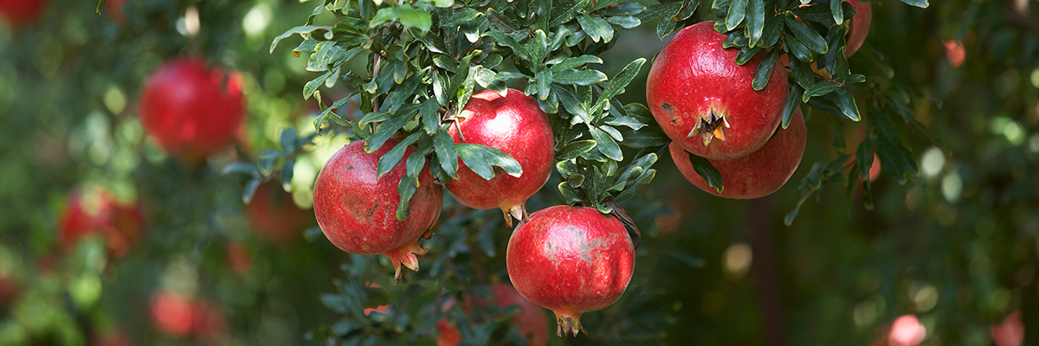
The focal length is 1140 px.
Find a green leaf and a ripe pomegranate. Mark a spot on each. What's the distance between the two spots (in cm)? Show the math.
Green leaf: at (487, 160), depth ≈ 77.7 cm
Ripe pomegranate: at (374, 206), depth ≈ 80.4 cm
Gap in the image plane ≈ 8.6 cm
Depth gap = 80.4 - 77.7 = 2.7 cm
Straight-line distance = √(gap in the image plane² + depth gap²) = √(8.6² + 2.7²) = 9.0 cm
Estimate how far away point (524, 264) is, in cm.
81.6
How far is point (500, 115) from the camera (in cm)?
81.0
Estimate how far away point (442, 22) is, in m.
0.830
